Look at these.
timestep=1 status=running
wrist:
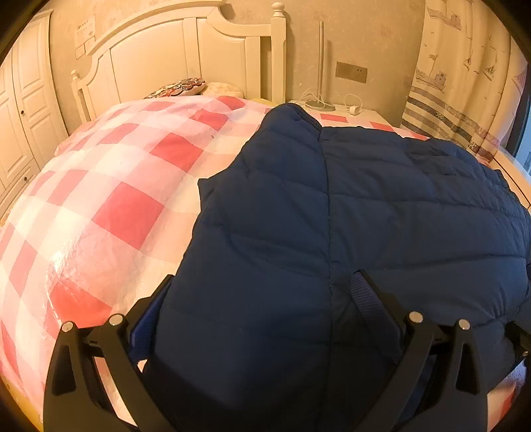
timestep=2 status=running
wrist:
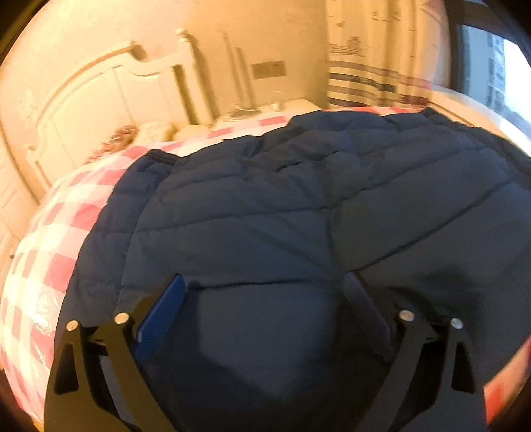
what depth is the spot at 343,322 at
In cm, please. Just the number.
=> 9.6
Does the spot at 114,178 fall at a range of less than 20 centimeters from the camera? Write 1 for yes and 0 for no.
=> 0
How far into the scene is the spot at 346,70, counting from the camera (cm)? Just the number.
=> 65.4
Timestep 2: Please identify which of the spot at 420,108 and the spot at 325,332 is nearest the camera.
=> spot at 325,332
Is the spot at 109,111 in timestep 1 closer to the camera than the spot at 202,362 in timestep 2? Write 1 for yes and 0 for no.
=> 0
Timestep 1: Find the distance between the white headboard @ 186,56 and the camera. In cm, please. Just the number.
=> 78.0
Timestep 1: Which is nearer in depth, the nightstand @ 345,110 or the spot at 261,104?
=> spot at 261,104
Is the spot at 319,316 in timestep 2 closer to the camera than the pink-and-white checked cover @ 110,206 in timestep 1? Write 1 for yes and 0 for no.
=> 1
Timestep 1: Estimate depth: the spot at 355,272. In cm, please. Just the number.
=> 10.0
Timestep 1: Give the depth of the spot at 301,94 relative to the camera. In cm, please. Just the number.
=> 94.6
